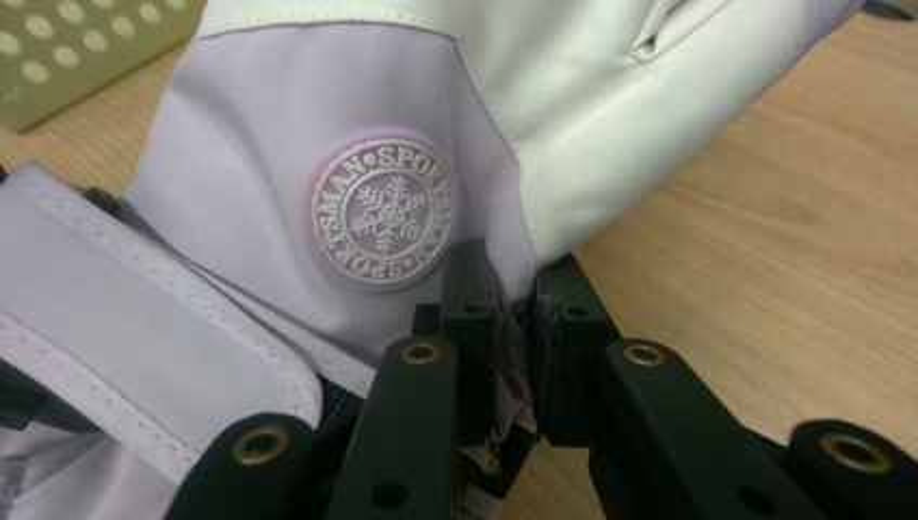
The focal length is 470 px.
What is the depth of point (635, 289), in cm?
16.8
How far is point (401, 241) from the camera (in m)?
0.09
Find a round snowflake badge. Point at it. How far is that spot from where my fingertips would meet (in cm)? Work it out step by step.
Where the fingertips would meet: at (495, 295), depth: about 11.2 cm
Round snowflake badge: at (382, 211), depth: about 8.7 cm
Ahead = object depth - fingertip depth = 8.7 - 11.2 = -2.5 cm
Right of the fingertips: about -2.3 cm
Down from the fingertips: about -1.7 cm
Distance = sqrt(ahead^2 + right^2 + down^2) = sqrt((-2.5)^2 + (-2.3)^2 + (-1.7)^2) = 3.8 cm
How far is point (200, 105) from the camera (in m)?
0.08
